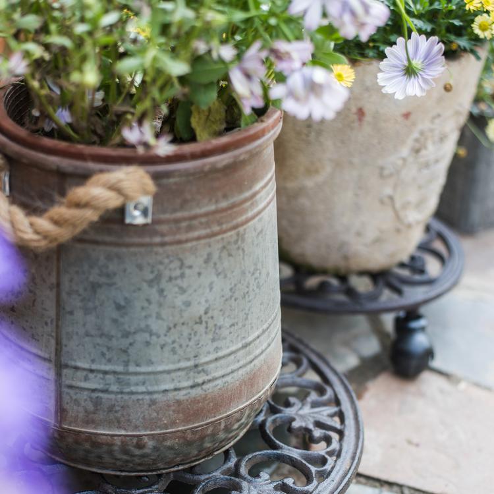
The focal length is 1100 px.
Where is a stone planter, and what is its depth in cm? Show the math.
Pixel: (369, 171)
Edge pixels: (288, 258), (472, 56)
Size in pixels = √((472 − 288)² + (258 − 56)²) = 273 px
Real size ≈ 27.0 cm
Depth = focal length × real size / size in pixels = 1100 × 27.0 / 273 = 108.8 cm
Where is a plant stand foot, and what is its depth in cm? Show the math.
Pixel: (411, 344)
Edge pixels: (410, 377), (411, 310)
Size in pixels = √((411 − 410)² + (377 − 310)²) = 67 px
Real size ≈ 7.0 cm
Depth = focal length × real size / size in pixels = 1100 × 7.0 / 67 = 114.9 cm
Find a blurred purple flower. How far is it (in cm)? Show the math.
Pixel: (311, 94)
Edge pixels: (270, 91), (348, 97)
Size in pixels = √((348 − 270)² + (97 − 91)²) = 78 px
Real size ≈ 5.4 cm
Depth = focal length × real size / size in pixels = 1100 × 5.4 / 78 = 76.2 cm
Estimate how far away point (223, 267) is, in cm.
82.3
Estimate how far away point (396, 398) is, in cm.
113.7
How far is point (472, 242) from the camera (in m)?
1.446
